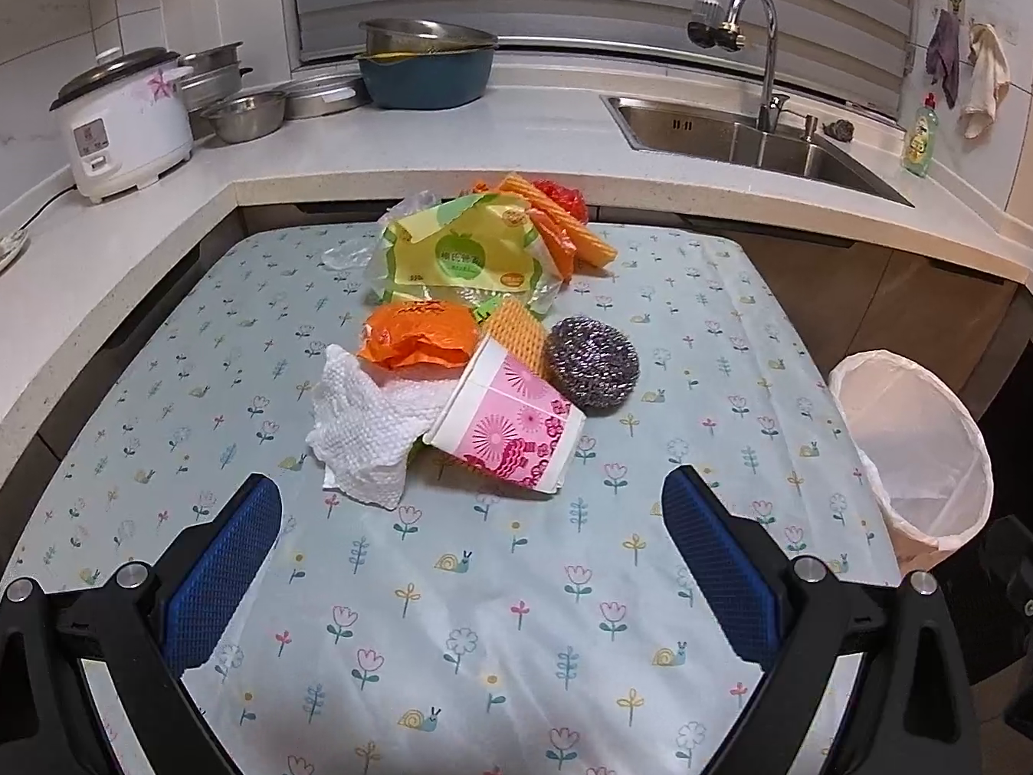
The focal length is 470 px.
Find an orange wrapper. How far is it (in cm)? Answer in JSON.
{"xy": [418, 336], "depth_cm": 27.9}
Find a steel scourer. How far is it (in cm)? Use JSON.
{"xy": [592, 361], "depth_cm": 31.2}
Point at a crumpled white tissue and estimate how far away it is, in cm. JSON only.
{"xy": [370, 424], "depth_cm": 26.9}
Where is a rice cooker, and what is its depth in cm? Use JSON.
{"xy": [121, 132], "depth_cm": 53.7}
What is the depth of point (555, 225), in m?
0.40
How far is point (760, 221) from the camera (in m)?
0.52
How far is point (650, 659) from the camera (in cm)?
19.3
